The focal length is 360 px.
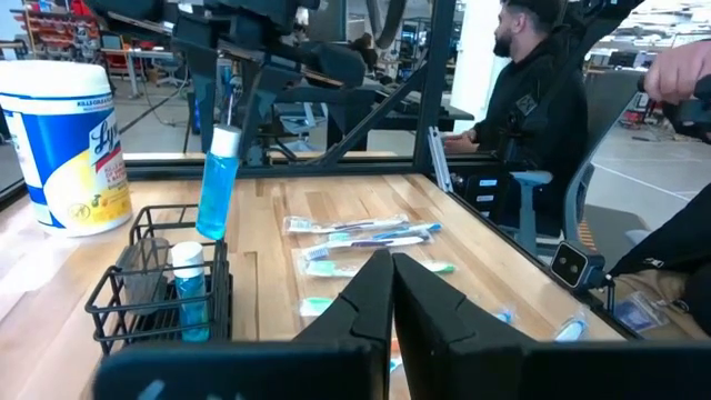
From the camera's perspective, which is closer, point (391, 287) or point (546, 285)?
point (391, 287)

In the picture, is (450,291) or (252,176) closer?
(450,291)

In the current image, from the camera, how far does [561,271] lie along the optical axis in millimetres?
427

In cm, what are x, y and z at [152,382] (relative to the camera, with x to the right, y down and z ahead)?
(-2.1, 1.8, 3.6)

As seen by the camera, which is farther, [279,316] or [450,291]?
[279,316]

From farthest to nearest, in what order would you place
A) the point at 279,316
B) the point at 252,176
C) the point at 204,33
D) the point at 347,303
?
the point at 252,176, the point at 279,316, the point at 204,33, the point at 347,303

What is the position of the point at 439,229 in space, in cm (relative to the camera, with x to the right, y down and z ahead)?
(12.1, 3.9, 53.9)

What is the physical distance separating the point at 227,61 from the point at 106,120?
0.26 metres

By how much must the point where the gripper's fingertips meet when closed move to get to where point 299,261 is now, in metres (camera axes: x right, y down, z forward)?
(-0.082, 0.052, 0.327)

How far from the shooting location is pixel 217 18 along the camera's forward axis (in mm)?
242

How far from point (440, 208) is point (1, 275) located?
56.4 cm

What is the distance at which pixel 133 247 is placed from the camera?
0.28 meters

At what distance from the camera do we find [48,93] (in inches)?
14.96

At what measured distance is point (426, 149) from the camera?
74.2 cm

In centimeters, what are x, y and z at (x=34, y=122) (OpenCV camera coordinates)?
(-35.2, -8.7, 38.7)

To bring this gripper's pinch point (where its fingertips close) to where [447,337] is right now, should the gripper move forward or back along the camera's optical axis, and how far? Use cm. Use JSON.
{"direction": "back", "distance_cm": 5.0}

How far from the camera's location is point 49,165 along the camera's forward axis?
40.5cm

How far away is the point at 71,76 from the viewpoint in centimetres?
39.3

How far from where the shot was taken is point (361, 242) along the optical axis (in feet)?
1.58

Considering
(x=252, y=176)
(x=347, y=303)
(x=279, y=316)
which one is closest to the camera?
(x=347, y=303)

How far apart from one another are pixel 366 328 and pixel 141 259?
28.9 cm

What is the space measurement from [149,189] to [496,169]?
67.8 cm

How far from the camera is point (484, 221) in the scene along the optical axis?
0.57 m

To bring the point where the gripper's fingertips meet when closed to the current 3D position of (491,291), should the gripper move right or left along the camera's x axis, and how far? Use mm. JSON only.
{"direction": "right", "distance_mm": 144}

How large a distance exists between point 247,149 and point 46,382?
0.757 feet

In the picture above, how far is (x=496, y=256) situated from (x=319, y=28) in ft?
2.96

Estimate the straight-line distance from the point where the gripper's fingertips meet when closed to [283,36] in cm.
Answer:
21.9
